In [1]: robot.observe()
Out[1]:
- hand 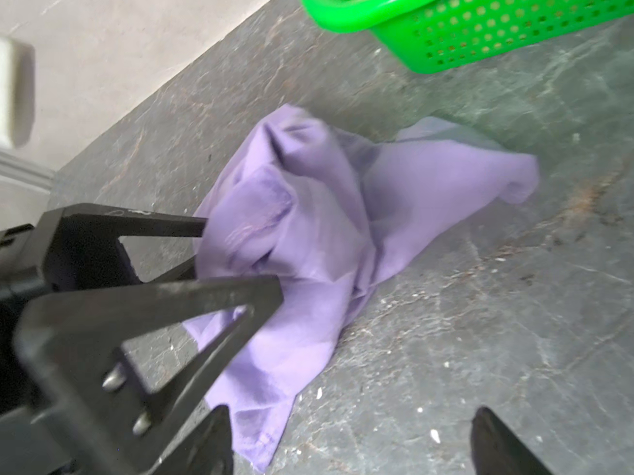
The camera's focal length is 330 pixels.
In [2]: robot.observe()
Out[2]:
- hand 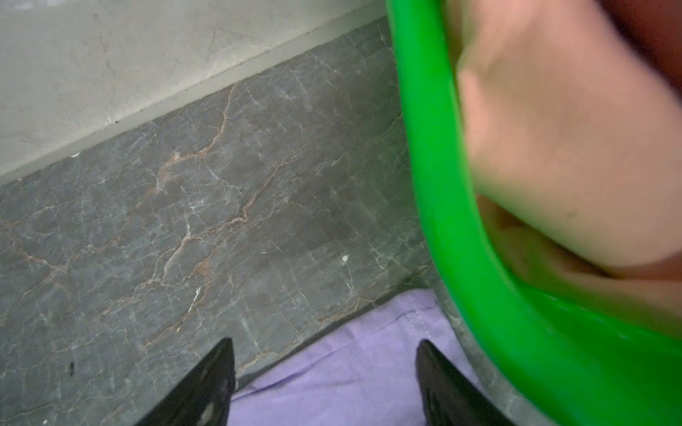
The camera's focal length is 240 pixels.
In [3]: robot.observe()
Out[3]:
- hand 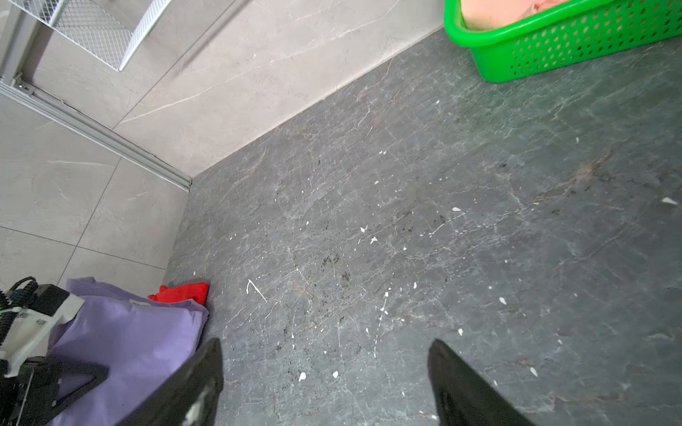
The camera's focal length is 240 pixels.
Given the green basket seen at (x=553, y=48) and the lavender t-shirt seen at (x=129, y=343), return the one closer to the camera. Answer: green basket
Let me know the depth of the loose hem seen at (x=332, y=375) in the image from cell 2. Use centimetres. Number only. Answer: 14.9
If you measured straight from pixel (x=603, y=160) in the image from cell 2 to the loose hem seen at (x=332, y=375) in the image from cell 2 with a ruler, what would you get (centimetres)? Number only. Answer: 15.5
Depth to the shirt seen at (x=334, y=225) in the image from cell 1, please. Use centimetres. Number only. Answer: 16.3
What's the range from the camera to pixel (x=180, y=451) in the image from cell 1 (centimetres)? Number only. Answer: 7.5
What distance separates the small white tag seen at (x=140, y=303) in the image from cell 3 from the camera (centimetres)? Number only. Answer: 38.9
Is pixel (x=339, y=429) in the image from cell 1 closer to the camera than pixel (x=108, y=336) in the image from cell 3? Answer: yes
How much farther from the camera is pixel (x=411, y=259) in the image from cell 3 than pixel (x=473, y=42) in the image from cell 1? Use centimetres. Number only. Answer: 10.2
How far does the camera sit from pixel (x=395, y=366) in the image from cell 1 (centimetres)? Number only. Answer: 20.8
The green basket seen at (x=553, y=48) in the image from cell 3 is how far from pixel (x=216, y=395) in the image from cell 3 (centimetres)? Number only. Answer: 40.9
